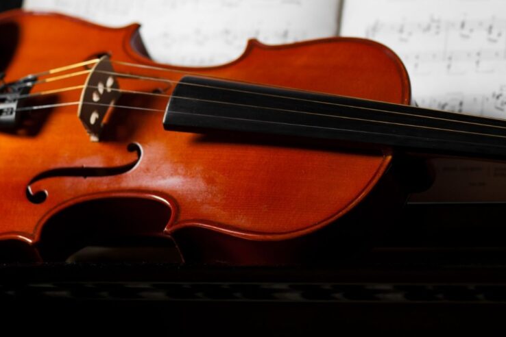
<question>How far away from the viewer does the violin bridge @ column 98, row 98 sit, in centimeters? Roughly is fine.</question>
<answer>62 centimeters.</answer>
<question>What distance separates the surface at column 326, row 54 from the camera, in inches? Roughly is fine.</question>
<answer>24 inches.</answer>
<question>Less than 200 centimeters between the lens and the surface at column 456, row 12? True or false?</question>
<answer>True.</answer>
